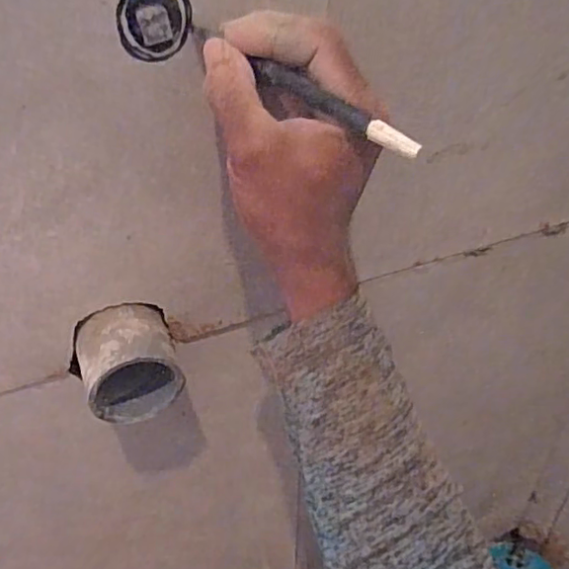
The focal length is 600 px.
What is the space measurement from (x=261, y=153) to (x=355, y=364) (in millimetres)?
116

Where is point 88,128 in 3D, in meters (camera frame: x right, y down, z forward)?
(-0.098, -0.078, 0.301)

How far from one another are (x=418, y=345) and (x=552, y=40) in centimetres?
26.1

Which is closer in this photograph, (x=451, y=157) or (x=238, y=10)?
(x=238, y=10)

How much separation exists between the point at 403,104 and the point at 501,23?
0.083 metres

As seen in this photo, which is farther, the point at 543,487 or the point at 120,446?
the point at 543,487

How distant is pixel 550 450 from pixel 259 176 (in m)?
0.706

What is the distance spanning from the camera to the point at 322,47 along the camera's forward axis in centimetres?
26.7

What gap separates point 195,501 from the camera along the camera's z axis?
20.63 inches

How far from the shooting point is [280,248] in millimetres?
298

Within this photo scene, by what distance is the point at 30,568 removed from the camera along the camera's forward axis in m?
0.479

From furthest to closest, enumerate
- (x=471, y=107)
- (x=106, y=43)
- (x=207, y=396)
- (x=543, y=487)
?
(x=543, y=487) > (x=207, y=396) > (x=471, y=107) > (x=106, y=43)

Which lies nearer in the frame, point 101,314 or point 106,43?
point 106,43

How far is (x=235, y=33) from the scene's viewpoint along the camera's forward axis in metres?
0.275

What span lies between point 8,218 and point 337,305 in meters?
0.175

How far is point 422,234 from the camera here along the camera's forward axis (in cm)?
46.6

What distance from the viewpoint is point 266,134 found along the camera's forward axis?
0.273 m

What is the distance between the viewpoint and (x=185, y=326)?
0.407 meters

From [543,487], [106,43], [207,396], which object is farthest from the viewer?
[543,487]

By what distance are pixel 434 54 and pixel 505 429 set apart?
526 mm

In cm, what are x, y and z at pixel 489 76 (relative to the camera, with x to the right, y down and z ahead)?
(13.8, -14.0, 40.6)

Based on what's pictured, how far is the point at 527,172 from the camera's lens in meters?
0.482

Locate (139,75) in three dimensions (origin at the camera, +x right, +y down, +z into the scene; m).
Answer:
(-0.072, -0.104, 0.298)
